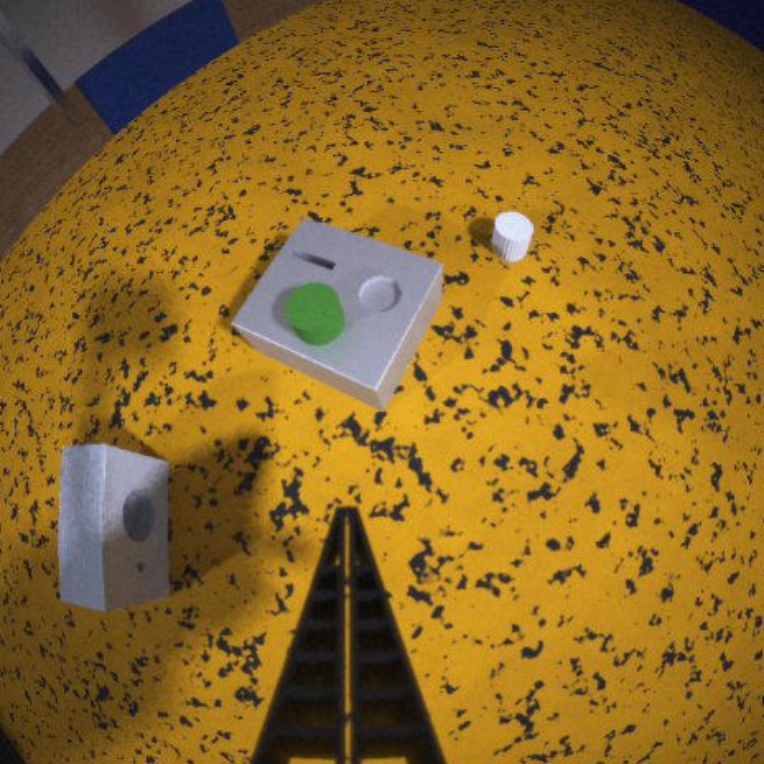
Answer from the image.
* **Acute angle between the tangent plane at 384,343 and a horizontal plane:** 0 deg
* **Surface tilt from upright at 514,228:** 90 deg
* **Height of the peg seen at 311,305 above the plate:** 14 mm
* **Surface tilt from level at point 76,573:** 0 deg
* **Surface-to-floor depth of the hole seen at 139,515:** 14 mm
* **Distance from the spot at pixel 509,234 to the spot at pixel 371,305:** 83 mm
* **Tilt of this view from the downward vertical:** 19 deg
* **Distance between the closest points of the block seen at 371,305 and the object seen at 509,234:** 43 mm
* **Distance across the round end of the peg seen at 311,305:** 21 mm
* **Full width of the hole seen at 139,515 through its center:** 25 mm
